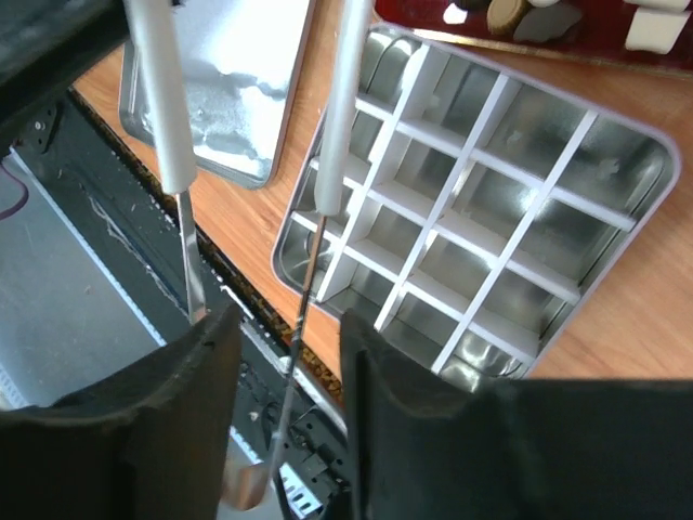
**Question:** Quick one: depth of the divided tin near x=492, y=217? In cm, please.
**Answer:** ~30.9cm

**Question:** The chocolate near x=653, y=22 further away than point x=364, y=135?
**Answer:** no

**Question:** Which of point x=441, y=288 and point x=44, y=223 is at the front, depth-wise?
**Answer:** point x=441, y=288

**Question:** Estimate the distance between the camera and point x=337, y=313. In cm, please.
**Answer:** ~32.8cm

**Question:** Looking at this photo, what's the depth of point x=132, y=324? In cm, please.
**Answer:** ~50.9cm

**Question:** does point x=248, y=35 exceed 21cm in distance from the camera
**Answer:** yes

